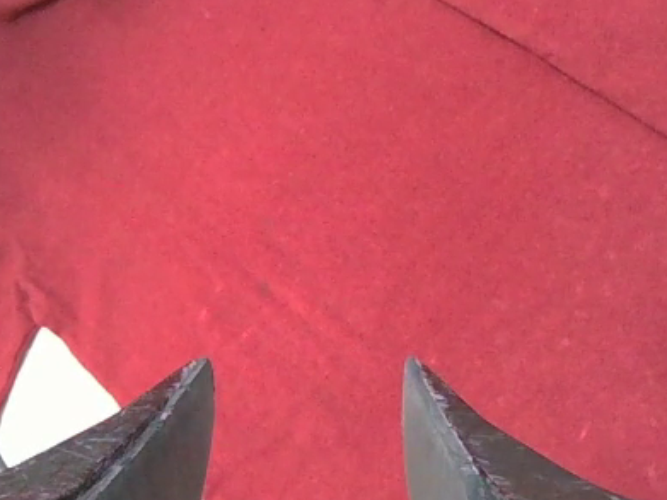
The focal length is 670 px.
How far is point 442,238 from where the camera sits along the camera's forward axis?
30.1 cm

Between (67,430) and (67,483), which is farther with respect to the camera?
(67,430)

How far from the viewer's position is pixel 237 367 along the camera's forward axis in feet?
1.145

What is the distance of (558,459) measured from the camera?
0.880 feet

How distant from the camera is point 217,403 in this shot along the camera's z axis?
35.4 cm

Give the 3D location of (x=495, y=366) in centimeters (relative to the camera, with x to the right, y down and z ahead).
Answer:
(6.9, 5.0, 28.4)

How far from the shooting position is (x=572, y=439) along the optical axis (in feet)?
0.874

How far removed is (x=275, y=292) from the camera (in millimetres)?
341

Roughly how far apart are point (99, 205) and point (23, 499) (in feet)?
1.167

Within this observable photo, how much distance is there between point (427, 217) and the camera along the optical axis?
0.305 m

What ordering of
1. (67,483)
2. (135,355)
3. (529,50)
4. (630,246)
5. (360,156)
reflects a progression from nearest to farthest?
(67,483), (630,246), (529,50), (360,156), (135,355)

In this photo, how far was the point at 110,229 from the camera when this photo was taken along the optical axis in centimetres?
40.1

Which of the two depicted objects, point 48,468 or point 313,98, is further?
point 313,98

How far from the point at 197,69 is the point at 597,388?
26.4 cm

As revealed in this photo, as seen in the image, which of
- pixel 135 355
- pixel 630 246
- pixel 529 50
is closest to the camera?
pixel 630 246

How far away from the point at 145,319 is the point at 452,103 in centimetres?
20.8

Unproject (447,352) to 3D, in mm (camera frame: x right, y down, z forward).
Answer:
(50, 45, 295)

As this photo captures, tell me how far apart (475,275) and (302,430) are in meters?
0.115

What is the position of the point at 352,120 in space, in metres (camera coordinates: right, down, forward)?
(0.009, -0.062, 0.327)

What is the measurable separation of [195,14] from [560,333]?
10.23 inches

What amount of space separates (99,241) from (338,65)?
0.594 ft

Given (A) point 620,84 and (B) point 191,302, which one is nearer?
(A) point 620,84

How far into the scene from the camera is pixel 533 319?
0.914 feet
